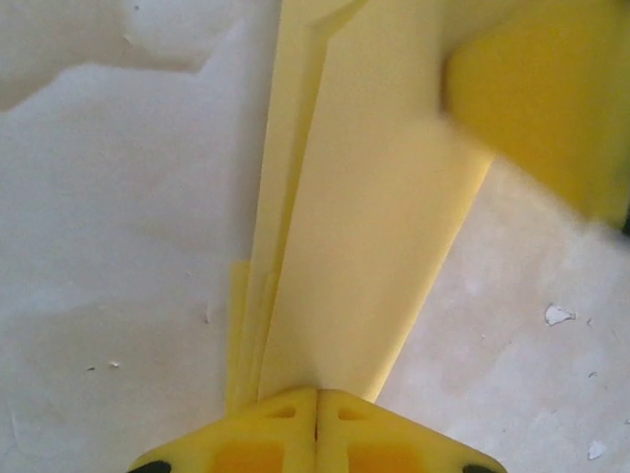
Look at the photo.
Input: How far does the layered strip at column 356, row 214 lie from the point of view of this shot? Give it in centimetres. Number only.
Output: 8.7
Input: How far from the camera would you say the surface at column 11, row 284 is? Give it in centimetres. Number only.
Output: 6.7
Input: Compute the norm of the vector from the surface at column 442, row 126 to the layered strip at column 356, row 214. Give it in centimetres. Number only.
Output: 2.4
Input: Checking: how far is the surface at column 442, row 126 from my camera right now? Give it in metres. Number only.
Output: 0.091
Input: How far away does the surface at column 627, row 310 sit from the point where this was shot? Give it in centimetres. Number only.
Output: 13.5
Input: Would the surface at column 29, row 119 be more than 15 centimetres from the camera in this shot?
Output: No
